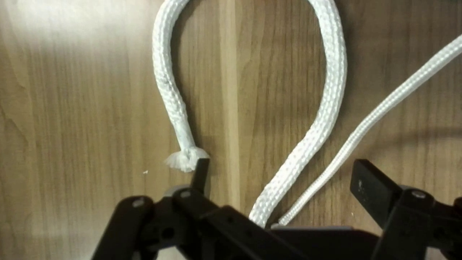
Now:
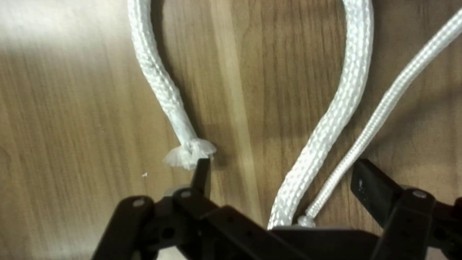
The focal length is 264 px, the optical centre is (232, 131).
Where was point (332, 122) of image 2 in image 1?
[308, 146]
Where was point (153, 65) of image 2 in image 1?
[167, 82]
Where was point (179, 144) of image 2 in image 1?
[179, 149]
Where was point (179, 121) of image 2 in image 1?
[182, 130]
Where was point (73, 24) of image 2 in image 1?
[103, 37]
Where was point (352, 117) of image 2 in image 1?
[324, 144]
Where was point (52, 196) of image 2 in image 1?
[60, 181]
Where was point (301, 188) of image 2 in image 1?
[275, 198]
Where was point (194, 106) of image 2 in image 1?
[195, 119]
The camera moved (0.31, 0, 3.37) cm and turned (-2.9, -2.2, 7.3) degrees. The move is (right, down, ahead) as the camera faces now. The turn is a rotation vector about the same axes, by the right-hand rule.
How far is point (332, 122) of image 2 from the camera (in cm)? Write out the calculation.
Match in image 1: (308, 146)
Lens distortion: small
Corrected for the turn = (308, 146) rotated by (2.9, 2.2, -7.3) degrees = (319, 122)
Shift in x = 319 - 332 = -13 px
Pixels from centre = 319 - 232 = 87 px
Depth = (focal length × move right - pixels from centre × move ahead) / shift = (264 × 0.31 - 87 × 3.37) / (-13) = (81.84 - 293.19) / (-13) = -211.35 / (-13) = 16.3 cm
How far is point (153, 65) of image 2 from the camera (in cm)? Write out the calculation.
Match in image 1: (167, 82)
Lens distortion: small
Corrected for the turn = (167, 82) rotated by (2.9, 2.2, -7.3) degrees = (171, 77)
Shift in x = 171 - 153 = 18 px
Pixels from centre = 171 - 232 = -61 px
Depth = (focal length × move right - pixels from centre × move ahead) / shift = (264 × 0.31 - (-61) × 3.37) / 18 = (81.84 - (-205.57)) / 18 = 287.41 / 18 = 16.0 cm
